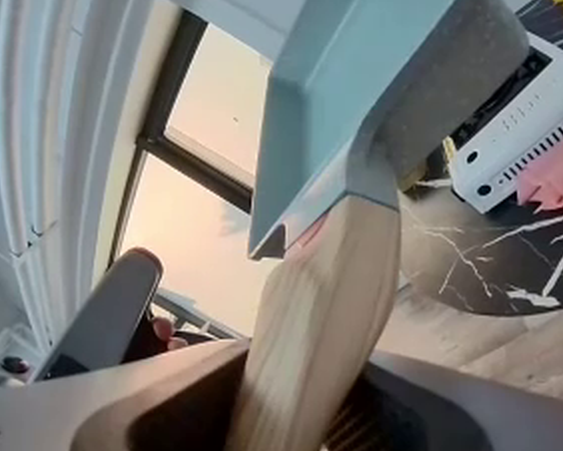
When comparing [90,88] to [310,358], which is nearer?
[310,358]

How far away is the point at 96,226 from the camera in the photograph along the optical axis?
205.1 cm

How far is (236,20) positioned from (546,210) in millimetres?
1188

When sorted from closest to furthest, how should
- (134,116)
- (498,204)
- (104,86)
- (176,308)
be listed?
(498,204), (104,86), (134,116), (176,308)

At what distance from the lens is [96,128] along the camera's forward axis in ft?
4.981

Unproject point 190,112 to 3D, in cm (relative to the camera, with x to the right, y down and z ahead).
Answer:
(-54.5, -66.3, 168.4)

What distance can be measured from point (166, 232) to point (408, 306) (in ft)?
6.159

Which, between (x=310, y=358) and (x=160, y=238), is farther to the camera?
(x=160, y=238)

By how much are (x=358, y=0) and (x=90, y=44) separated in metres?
1.537

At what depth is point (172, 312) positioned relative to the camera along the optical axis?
304.9 cm

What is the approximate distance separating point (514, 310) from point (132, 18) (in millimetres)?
1601

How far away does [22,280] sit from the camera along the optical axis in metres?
1.773

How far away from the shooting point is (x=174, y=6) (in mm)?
1187

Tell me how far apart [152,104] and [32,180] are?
2.642ft

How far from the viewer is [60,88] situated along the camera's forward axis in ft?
3.737

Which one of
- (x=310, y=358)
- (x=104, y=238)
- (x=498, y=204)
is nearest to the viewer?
(x=310, y=358)

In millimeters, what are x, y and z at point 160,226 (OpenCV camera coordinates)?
(-983, 16, 2381)

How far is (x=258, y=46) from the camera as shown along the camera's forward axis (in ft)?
3.551

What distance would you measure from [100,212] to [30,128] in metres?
0.866

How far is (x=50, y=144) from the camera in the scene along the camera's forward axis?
1.320 m

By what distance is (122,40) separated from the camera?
3.832 feet

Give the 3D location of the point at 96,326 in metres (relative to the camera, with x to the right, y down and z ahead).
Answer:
(-0.094, 0.053, 0.140)

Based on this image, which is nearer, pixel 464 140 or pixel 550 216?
pixel 550 216
